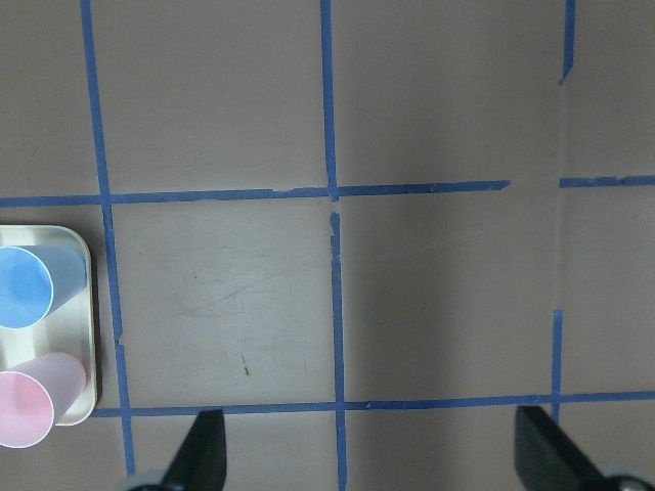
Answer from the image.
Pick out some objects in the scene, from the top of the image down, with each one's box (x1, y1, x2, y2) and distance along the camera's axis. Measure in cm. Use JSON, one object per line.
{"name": "white tray", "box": [0, 225, 97, 426], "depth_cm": 52.1}
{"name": "blue plastic cup", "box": [0, 246, 86, 328], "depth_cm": 48.8}
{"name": "pink plastic cup", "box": [0, 353, 86, 448], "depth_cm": 49.8}

